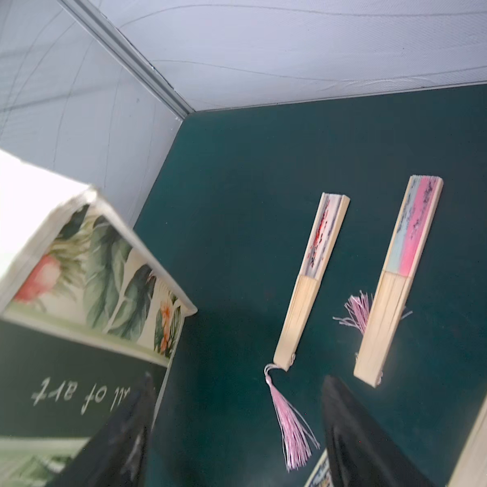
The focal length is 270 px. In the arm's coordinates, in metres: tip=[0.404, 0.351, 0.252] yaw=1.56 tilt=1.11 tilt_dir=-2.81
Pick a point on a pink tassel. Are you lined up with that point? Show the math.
Pink tassel: at (296, 433)
Where the gripper would land, going straight down: (368, 410)
Error right in the picture: about -0.077 m
Error up in the picture: about -0.020 m
Picture right, in the arm's axes = (cos(yaw), sin(yaw)) = (cos(1.56), sin(1.56)) = (0.011, 1.000)
Picture up, in the arm's axes = (-sin(yaw), cos(yaw)) = (-1.000, 0.011)
Move = error right * picture right + error up * picture up = -0.077 * (0.011, 1.000) + (-0.020) * (-1.000, 0.011) = (0.019, -0.077) m
Target = tip + move = (0.404, 0.351) + (0.019, -0.077) = (0.423, 0.274) m
Distance to move = sqrt(0.019^2 + (-0.077)^2) = 0.079 m
Lined up (within 0.02 m)? 0.079 >= 0.02, so no
